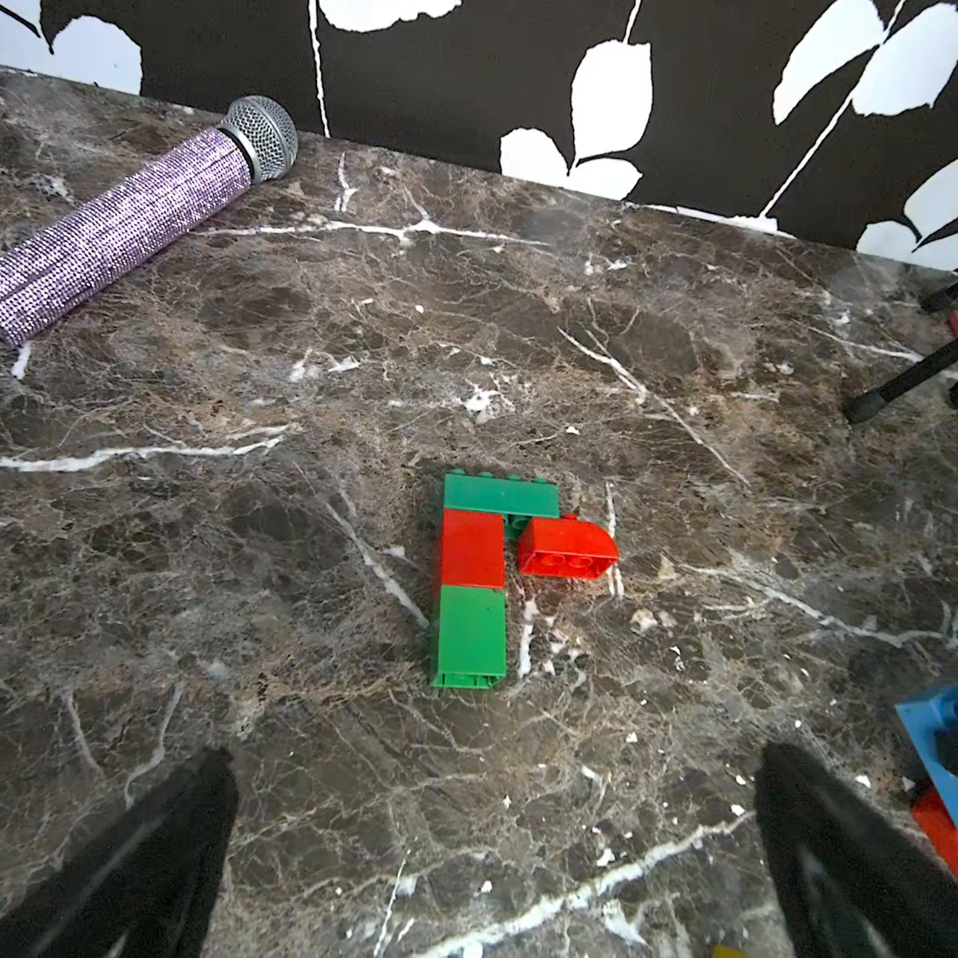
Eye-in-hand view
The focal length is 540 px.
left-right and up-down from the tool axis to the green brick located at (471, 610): 1 cm to the left, 8 cm down
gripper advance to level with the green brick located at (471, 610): 14 cm
